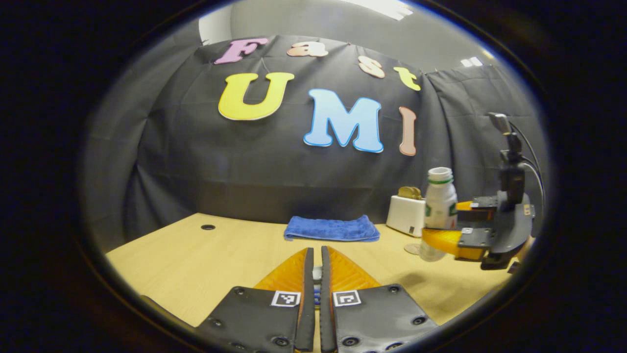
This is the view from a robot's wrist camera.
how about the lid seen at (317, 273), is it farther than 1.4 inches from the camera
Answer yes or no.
Yes.

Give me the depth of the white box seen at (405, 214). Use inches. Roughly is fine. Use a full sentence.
The distance between the lens and the white box seen at (405, 214) is 22 inches.

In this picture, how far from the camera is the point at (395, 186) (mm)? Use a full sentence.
The point at (395, 186) is at a depth of 705 millimetres.

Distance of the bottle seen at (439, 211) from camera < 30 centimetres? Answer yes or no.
Yes.

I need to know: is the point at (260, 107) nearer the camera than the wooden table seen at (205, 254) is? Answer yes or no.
No.

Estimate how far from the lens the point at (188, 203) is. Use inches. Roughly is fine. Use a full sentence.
Looking through the camera, the point at (188, 203) is about 23 inches away.

